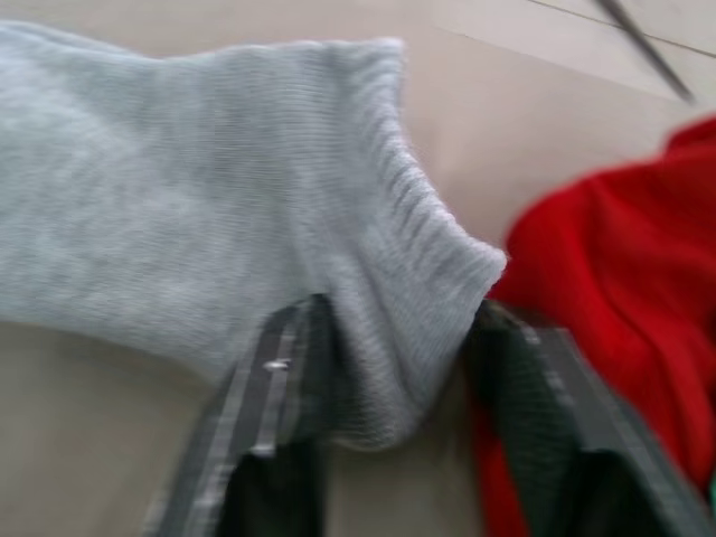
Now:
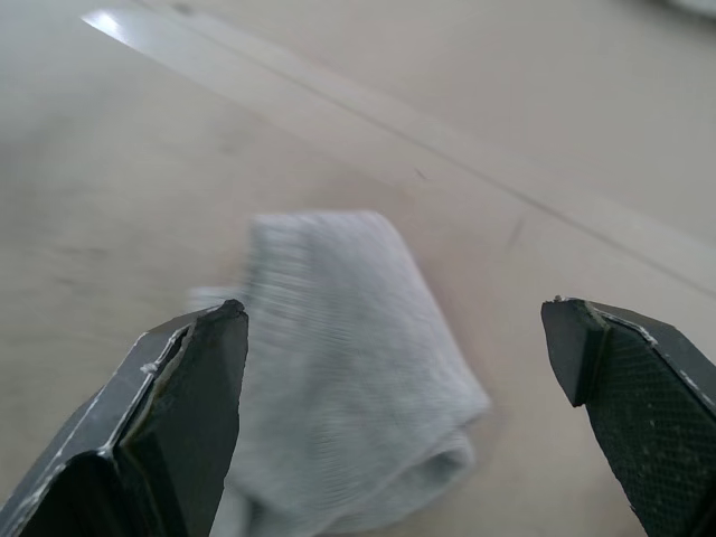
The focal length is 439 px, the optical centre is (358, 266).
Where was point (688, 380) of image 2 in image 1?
on the gripper
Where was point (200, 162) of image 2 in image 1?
out of view
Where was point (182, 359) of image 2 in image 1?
on the gripper
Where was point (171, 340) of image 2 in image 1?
on the gripper
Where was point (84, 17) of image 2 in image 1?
out of view
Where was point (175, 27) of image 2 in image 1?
out of view
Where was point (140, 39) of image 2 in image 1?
out of view
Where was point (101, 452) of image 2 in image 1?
on the gripper
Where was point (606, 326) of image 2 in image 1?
on the gripper
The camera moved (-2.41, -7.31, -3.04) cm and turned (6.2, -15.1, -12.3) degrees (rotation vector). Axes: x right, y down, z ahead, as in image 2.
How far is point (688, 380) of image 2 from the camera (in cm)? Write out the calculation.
Match in image 1: it moves with the camera, so can't triangulate
Estimated depth ≈ 6.3 cm
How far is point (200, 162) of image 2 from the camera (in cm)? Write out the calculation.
Match in image 1: out of view, so can't triangulate
Estimated depth ≈ 23.3 cm
